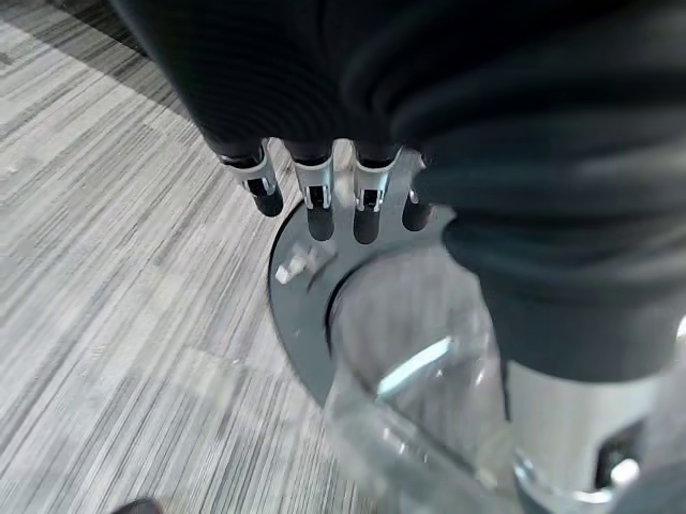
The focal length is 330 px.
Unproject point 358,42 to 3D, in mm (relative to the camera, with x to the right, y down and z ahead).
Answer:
(1, -38, 55)

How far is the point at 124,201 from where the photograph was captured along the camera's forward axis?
619 millimetres

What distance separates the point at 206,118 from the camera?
0.08 m

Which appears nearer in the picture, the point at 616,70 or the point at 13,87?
the point at 616,70

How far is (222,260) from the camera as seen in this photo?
2.151 feet

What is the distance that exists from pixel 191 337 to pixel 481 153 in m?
0.59

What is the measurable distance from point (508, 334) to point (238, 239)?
0.69m

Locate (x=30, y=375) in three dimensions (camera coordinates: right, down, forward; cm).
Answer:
(-43.4, 13.5, 44.9)

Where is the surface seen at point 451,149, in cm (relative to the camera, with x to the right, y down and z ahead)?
(1.8, -2.3, 6.0)

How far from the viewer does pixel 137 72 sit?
30.17 inches

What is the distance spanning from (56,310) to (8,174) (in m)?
0.26

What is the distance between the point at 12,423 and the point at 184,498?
0.787ft

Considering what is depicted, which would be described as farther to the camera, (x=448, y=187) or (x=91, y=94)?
(x=91, y=94)

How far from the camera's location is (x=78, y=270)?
53.3 centimetres

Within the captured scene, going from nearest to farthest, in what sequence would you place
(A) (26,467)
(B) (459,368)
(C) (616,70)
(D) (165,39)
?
(C) (616,70)
(D) (165,39)
(B) (459,368)
(A) (26,467)

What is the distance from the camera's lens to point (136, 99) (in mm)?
732

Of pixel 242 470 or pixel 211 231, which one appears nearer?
pixel 242 470

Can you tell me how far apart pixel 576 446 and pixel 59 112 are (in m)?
0.89

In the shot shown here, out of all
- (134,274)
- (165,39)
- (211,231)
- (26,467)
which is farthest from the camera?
(211,231)

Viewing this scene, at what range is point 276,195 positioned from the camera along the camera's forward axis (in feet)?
0.51

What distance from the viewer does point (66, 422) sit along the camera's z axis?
446 mm

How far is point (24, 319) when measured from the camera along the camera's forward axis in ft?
1.55

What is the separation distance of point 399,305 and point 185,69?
0.25 m
